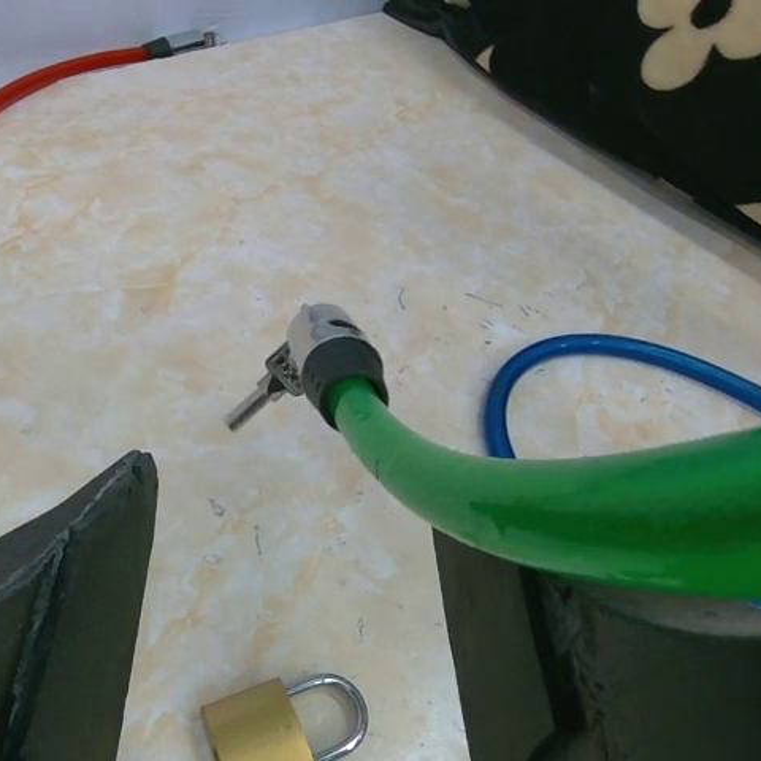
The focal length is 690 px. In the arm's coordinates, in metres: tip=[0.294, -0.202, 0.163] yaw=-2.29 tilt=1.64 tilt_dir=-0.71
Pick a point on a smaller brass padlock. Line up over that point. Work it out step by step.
Smaller brass padlock: at (251, 722)
Going straight down, the gripper lands at: (255, 698)
Gap right in the picture ≈ -0.001 m
Gap up in the picture ≈ -0.008 m
Picture right, in the arm's axes = (cos(yaw), sin(yaw)) = (cos(-2.29), sin(-2.29)) = (-0.659, -0.752)
Picture up, in the arm's axes = (-sin(yaw), cos(yaw)) = (0.752, -0.659)
Move = gap right · picture right + gap up · picture up = -0.001 · (-0.659, -0.752) + (-0.008) · (0.752, -0.659) = (-0.005, 0.006) m
New position = tip + move = (0.294, -0.202) + (-0.005, 0.006) = (0.289, -0.196) m
Distance to move = √((-0.005)² + 0.006²) = 0.008 m
Lined up already (within 0.02 m)? 0.008 < 0.02, so yes
